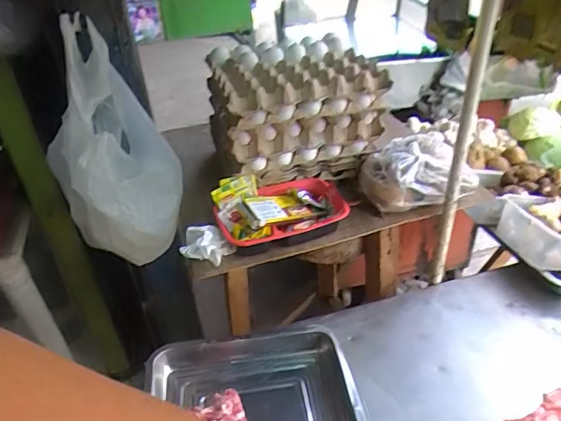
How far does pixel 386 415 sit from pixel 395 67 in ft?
2.647

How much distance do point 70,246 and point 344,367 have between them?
77.2 centimetres

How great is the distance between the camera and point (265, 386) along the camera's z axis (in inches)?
29.17

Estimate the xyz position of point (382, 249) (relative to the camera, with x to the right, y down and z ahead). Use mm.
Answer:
(198, 76, 898)

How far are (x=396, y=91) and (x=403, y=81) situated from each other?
1.17 inches

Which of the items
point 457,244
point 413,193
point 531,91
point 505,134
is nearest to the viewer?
point 413,193

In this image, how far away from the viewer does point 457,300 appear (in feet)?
2.825

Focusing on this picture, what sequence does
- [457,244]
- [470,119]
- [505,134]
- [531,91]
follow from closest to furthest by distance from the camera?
[470,119] < [505,134] < [531,91] < [457,244]

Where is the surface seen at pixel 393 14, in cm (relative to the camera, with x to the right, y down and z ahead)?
(53.3, -92.5, 219.5)

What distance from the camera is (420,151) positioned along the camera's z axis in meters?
0.817

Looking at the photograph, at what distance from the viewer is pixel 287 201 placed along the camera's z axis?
0.810m

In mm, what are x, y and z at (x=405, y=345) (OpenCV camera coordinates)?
(210, 226, 780)

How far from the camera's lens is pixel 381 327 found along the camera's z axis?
0.816 metres

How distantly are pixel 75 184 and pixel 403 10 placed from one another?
1.895 m

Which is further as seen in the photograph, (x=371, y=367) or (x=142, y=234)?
(x=142, y=234)

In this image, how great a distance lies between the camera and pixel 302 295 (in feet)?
4.913

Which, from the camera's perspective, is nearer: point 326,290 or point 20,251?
point 20,251

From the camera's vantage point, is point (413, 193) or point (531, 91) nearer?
point (413, 193)

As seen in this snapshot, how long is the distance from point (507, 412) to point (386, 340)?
201 mm

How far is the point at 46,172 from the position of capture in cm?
101.9

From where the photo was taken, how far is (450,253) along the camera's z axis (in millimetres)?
1668

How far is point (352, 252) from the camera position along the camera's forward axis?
91.6 centimetres

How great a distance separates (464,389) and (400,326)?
0.144m
